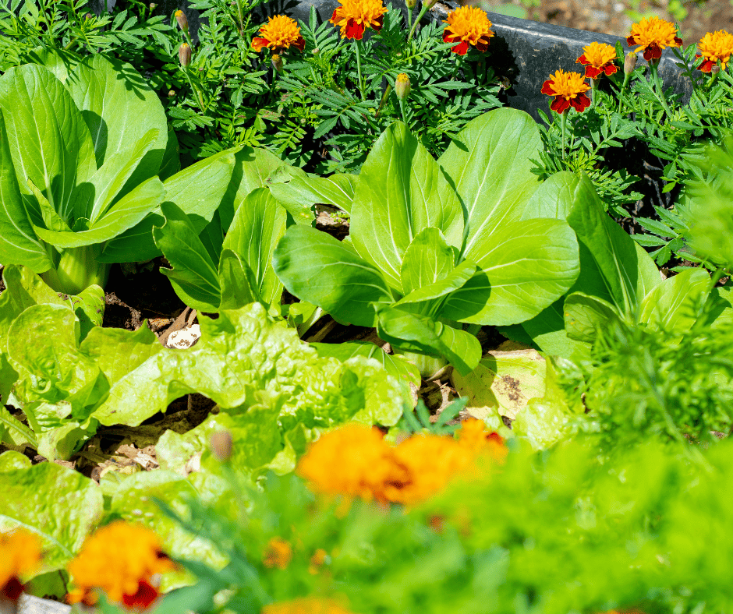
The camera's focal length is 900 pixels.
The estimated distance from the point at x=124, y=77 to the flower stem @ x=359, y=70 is 8.8 inches.
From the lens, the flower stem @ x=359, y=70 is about 33.2 inches away.
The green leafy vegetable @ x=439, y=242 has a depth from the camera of 29.9 inches.
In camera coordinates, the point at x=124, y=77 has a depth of 33.6 inches.
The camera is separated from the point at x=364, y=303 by 30.8 inches.
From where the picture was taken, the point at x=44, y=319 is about 28.7 inches away.
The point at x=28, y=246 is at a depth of 31.4 inches.
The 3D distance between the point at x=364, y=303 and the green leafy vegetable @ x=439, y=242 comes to 3.3 inches.
